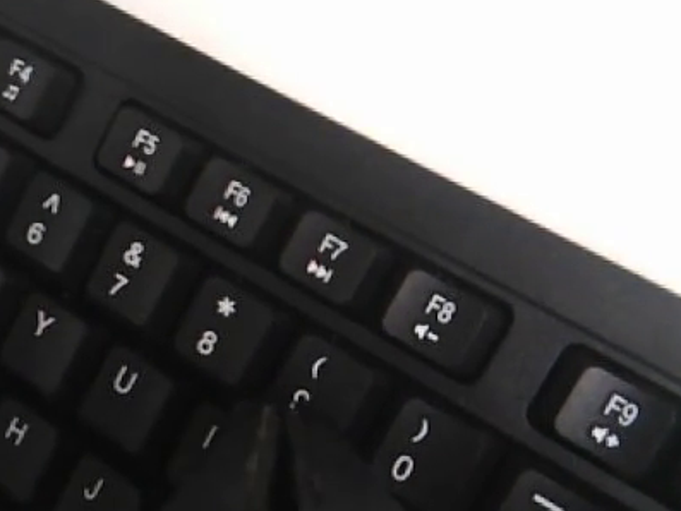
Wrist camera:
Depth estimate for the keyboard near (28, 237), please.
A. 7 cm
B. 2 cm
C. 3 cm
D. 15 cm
D
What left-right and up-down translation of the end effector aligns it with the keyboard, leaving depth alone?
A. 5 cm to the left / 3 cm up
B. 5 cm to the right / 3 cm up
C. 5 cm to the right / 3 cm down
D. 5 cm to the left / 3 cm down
A
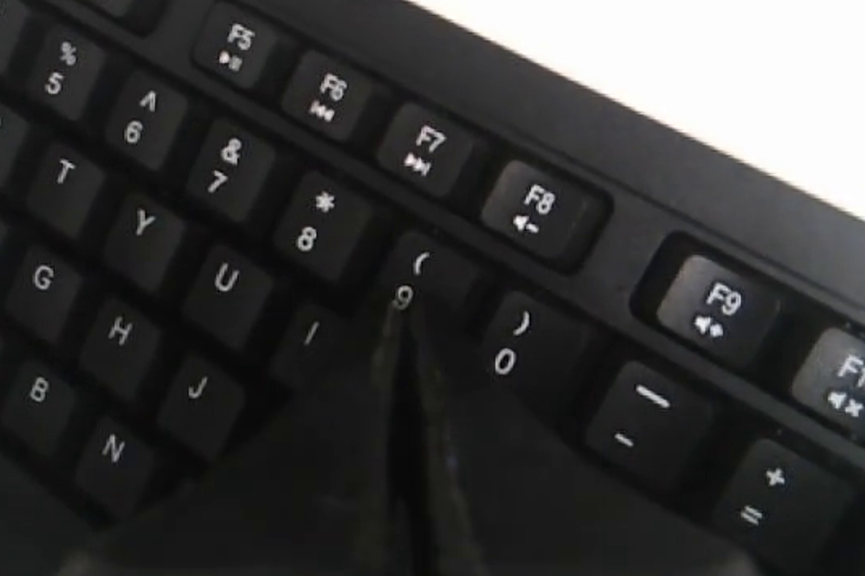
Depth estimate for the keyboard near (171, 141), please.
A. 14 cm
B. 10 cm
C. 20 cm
A
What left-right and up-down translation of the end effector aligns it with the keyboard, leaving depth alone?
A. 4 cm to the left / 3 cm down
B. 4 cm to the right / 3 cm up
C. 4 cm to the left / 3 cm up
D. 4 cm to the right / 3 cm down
C
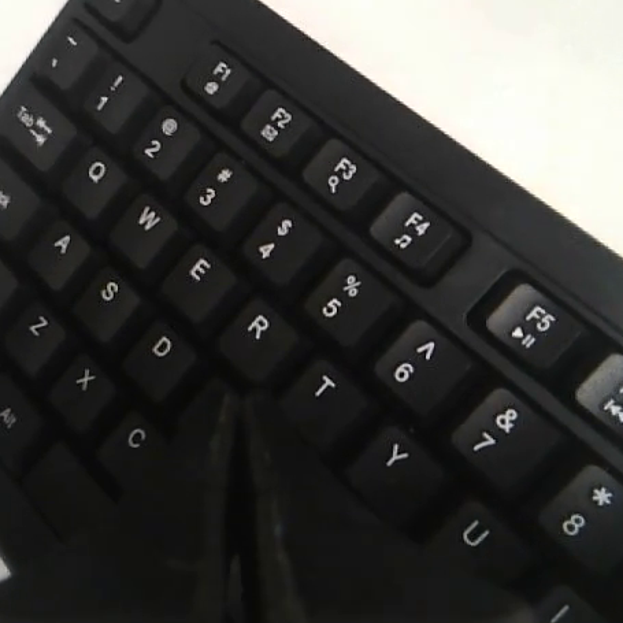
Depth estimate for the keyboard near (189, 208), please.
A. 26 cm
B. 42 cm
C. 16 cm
C
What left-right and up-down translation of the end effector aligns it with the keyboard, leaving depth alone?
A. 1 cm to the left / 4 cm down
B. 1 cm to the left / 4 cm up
B
